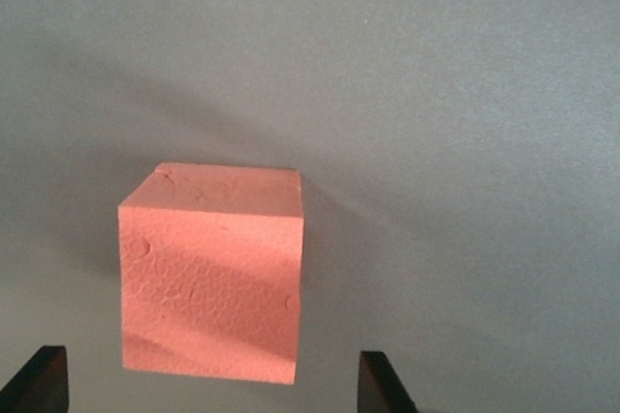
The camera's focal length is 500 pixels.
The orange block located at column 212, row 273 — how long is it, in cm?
8.2 cm
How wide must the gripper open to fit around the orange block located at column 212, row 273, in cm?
5.6 cm
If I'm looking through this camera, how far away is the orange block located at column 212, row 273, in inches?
6.1 in
